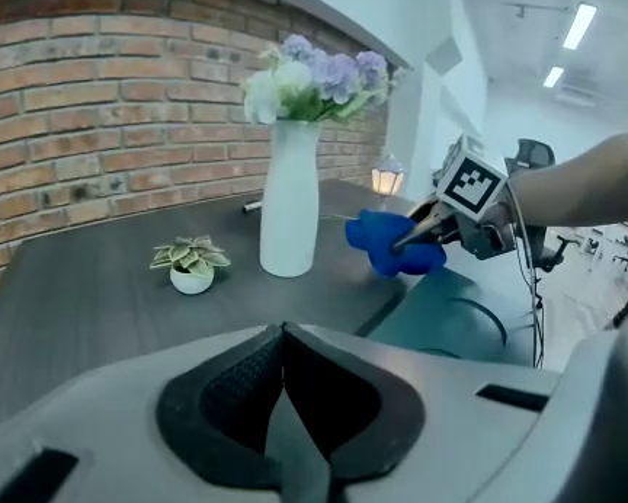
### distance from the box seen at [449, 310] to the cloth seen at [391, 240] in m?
Approximately 0.150 m.

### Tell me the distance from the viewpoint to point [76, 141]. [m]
Approximately 0.283 m.

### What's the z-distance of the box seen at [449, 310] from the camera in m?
Approximately 0.226 m.

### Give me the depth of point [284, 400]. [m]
Approximately 0.192 m.

